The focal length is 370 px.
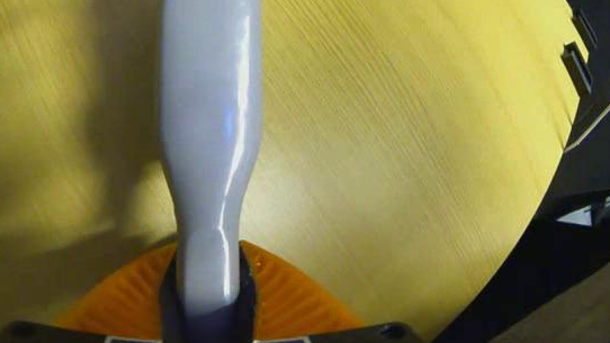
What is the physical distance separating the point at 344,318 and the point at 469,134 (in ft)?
0.669

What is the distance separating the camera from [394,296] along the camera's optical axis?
0.727 ft

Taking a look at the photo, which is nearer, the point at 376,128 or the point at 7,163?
the point at 7,163

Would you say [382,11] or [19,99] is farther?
[382,11]

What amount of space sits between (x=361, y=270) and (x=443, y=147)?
10.7cm

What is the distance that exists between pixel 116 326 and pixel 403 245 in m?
0.178

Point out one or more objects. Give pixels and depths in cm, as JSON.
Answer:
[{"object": "broom", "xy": [212, 56], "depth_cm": 9.2}]

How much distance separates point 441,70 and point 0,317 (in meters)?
0.325

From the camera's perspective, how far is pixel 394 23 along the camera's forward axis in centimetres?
22.4

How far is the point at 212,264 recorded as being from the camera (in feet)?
0.337

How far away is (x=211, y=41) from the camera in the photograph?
9.1cm

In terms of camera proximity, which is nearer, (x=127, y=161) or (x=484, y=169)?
(x=127, y=161)

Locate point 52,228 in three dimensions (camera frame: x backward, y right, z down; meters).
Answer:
(-0.138, -0.113, 0.038)

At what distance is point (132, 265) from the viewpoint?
0.115m

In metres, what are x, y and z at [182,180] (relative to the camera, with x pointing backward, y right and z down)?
(-0.098, -0.034, 0.004)

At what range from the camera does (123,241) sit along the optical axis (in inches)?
5.97

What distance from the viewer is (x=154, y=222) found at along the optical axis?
0.516 feet

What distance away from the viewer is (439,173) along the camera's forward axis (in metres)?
0.239
